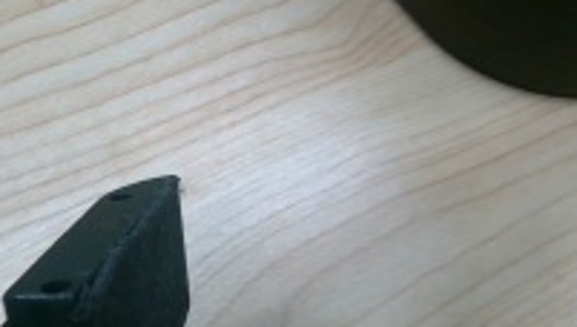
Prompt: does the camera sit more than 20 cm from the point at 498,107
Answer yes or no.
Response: No

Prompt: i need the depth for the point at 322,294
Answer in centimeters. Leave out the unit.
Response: 11.7

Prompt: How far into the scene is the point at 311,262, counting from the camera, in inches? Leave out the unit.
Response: 4.7

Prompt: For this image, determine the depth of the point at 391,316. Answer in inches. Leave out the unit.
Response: 4.5

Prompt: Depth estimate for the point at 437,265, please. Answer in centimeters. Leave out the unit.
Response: 11.9

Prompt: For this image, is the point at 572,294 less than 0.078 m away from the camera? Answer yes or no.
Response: No

